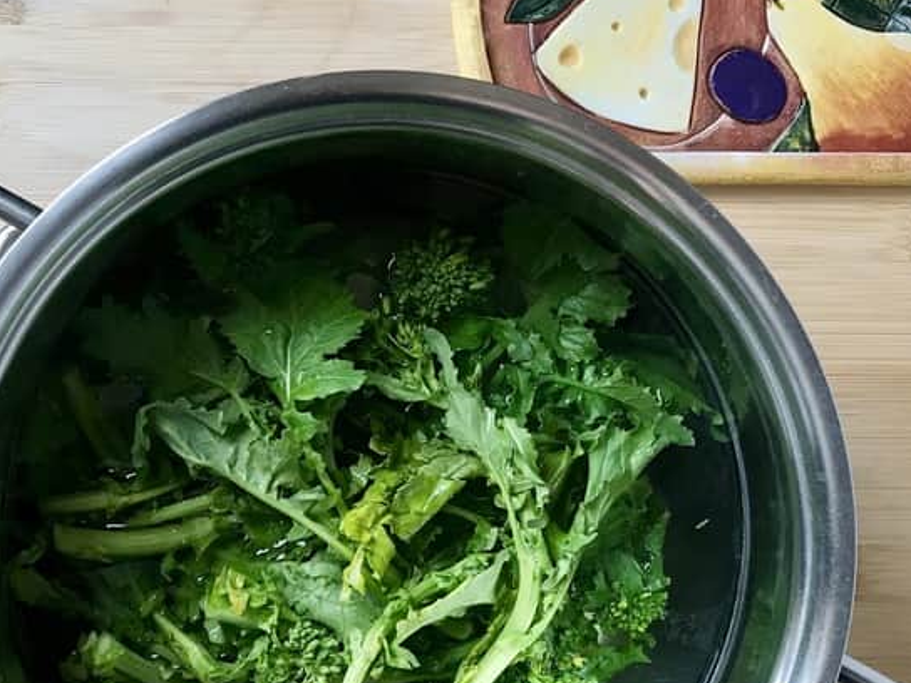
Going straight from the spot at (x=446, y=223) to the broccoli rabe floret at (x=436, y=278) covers 3.1 cm.
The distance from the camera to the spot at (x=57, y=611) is 61.4 cm.
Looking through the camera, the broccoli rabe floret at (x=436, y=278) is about 60.3 cm away.
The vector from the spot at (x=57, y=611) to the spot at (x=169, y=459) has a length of 5.7 cm.
